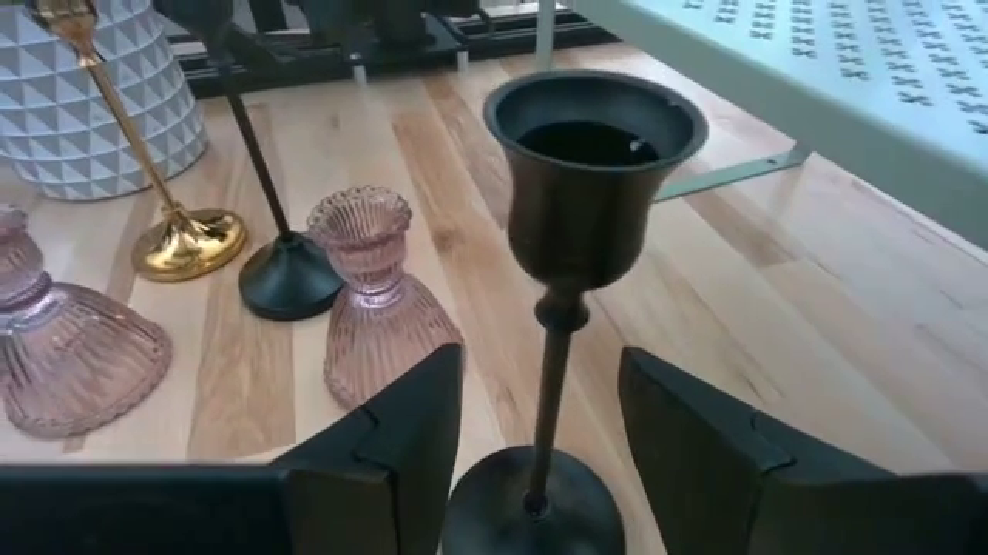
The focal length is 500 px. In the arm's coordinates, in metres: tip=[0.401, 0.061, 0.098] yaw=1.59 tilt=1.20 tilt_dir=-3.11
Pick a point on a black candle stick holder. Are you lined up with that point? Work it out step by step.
Black candle stick holder: pixel (571, 278)
Where the gripper would land if it went straight down: (542, 364)
Gap right in the image: about 0.003 m
Gap up in the image: about -0.008 m (measured in the arm's xy plane; from this camera angle, the point appears above the landing spot)
Image right, in the arm's axes = (cos(yaw), sin(yaw)) = (cos(1.59), sin(1.59)) = (-0.019, 1.000)
Image up, in the arm's axes = (-sin(yaw), cos(yaw)) = (-1.000, -0.019)
Move = gap right * image right + gap up * image up = 0.003 * (-0.019, 1.000) + (-0.008) * (-1.000, -0.019) = (0.008, 0.003) m
New position = tip + move = (0.401, 0.061) + (0.008, 0.003) = (0.409, 0.064) m
Distance to move = sqrt(0.008^2 + 0.003^2) = 0.009 m
Lined up (within 0.02 m)? 0.009 < 0.02, so yes
